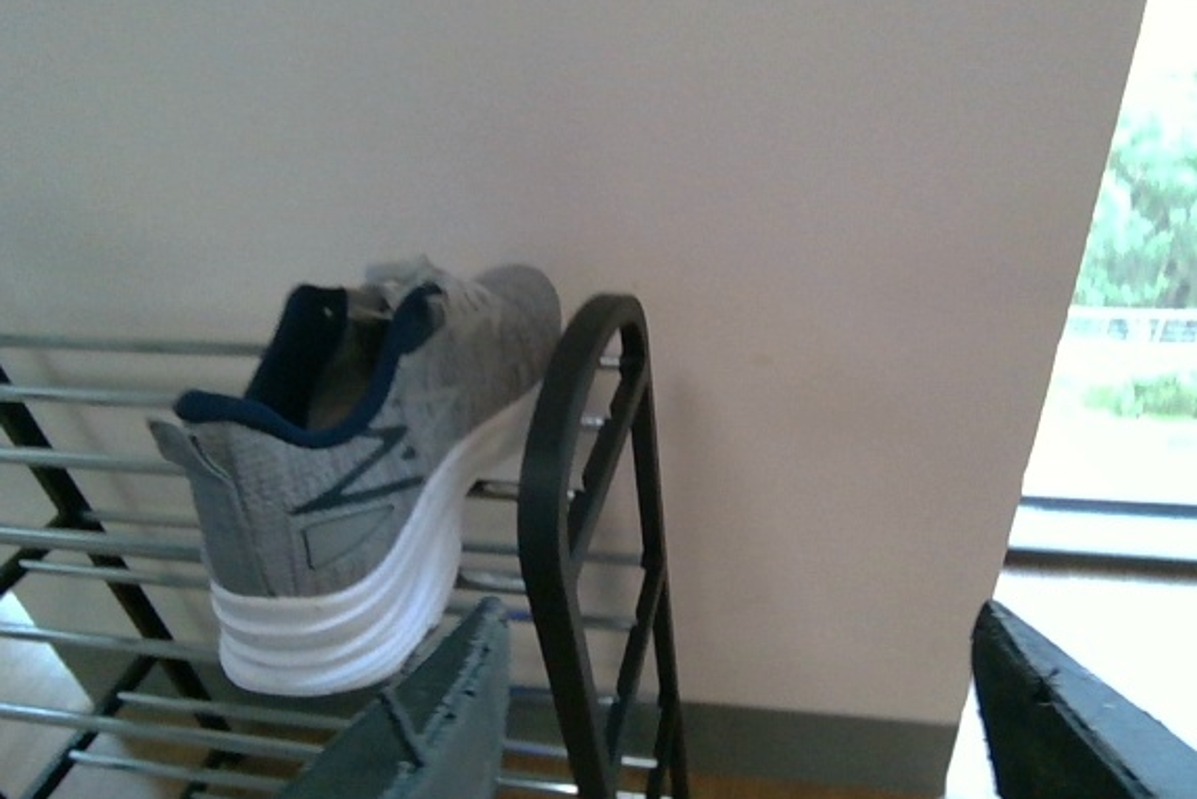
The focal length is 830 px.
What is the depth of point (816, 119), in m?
0.419
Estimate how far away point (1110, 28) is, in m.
0.379
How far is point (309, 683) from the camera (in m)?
0.291
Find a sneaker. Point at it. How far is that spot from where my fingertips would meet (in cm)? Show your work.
Where the fingertips would meet: at (732, 623), depth ≈ 10.0 cm
Sneaker: at (391, 391), depth ≈ 30.0 cm
Ahead = object depth - fingertip depth = 30.0 - 10.0 = 20.0 cm
Right of the fingertips ≈ -10.8 cm
Down from the fingertips ≈ -3.9 cm
Distance = √(ahead² + right² + down²) = √(20.0² + (-10.8)² + (-3.9)²) = 23.1 cm
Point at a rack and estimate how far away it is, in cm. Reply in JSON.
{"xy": [105, 595], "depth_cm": 74.4}
